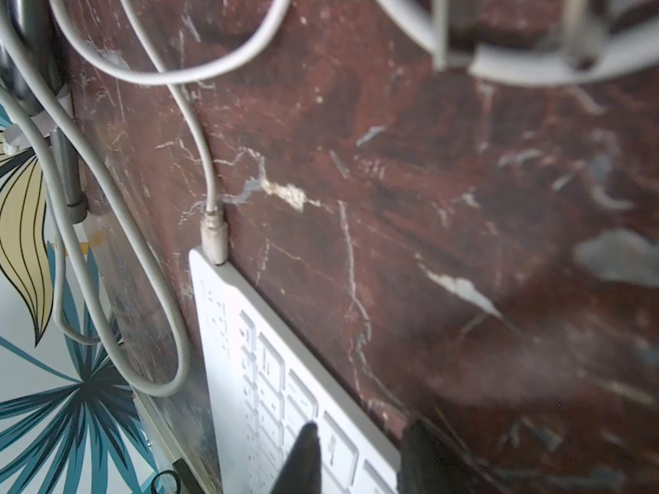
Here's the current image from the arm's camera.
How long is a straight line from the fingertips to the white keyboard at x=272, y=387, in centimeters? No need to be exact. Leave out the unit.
5
